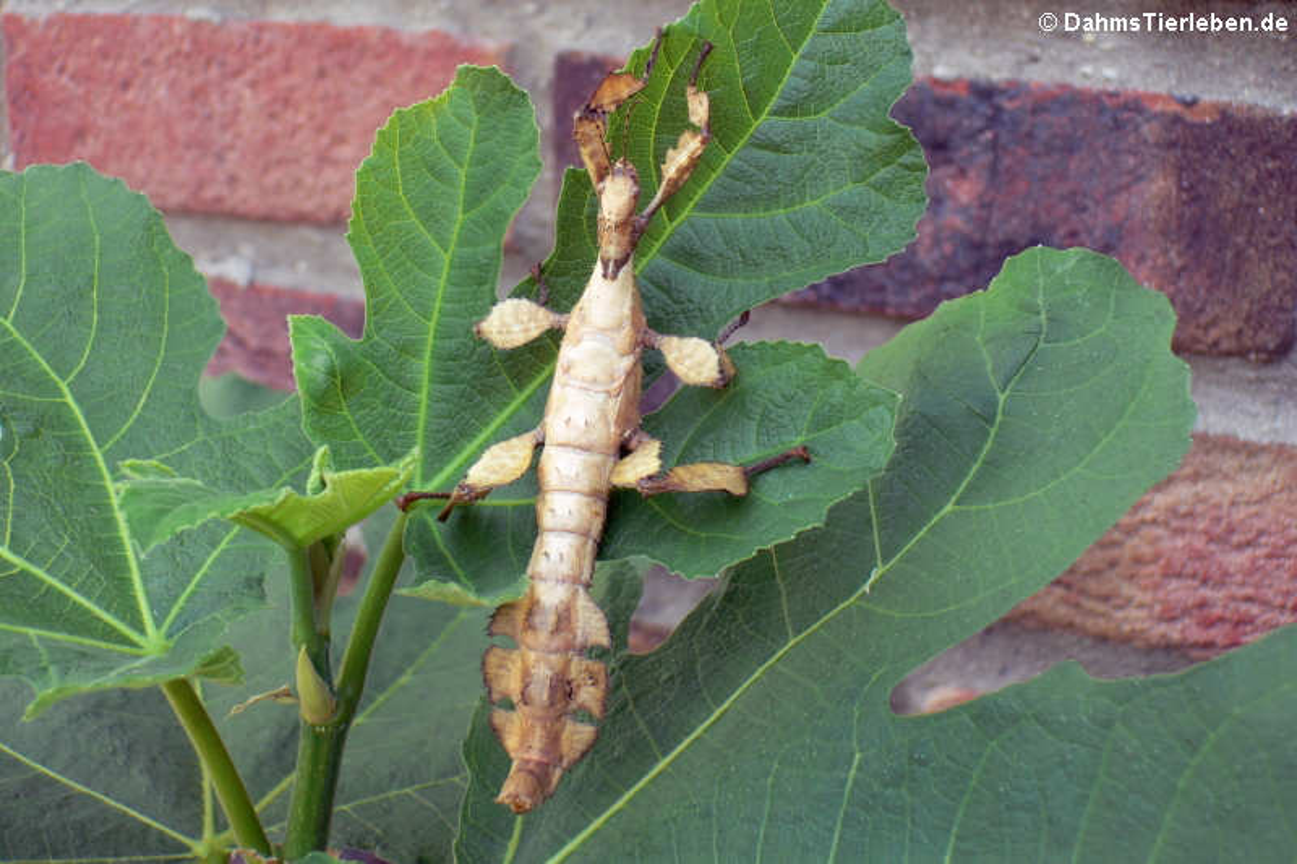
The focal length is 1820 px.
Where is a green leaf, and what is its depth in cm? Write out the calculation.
Pixel: (898, 598)
Opposite edges: (464, 858), (1184, 391)
Size in the image = √((1184 - 464)² + (858 - 391)²) = 858 px
Actual size ≈ 15.6 cm
Depth = focal length · actual size / size in the image = 1820 · 15.6 / 858 = 33.1 cm
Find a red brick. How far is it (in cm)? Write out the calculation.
Pixel: (271, 328)
Opposite edges: (218, 346), (363, 303)
Size in the image = √((363 - 218)² + (346 - 303)²) = 151 px
Actual size ≈ 4.7 cm
Depth = focal length · actual size / size in the image = 1820 · 4.7 / 151 = 56.6 cm
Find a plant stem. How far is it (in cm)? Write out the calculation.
Pixel: (349, 697)
Opposite edges: (291, 859), (401, 516)
Size in the image = √((401 - 291)² + (859 - 516)²) = 360 px
Actual size ≈ 6.6 cm
Depth = focal length · actual size / size in the image = 1820 · 6.6 / 360 = 33.4 cm
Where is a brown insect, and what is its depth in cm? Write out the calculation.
Pixel: (589, 454)
Opposite edges: (524, 811), (660, 33)
Size in the image = √((660 - 524)² + (811 - 33)²) = 790 px
Actual size ≈ 14.5 cm
Depth = focal length · actual size / size in the image = 1820 · 14.5 / 790 = 33.4 cm
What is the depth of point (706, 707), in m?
0.344
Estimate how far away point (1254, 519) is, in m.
0.449
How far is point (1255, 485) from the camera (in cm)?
44.6
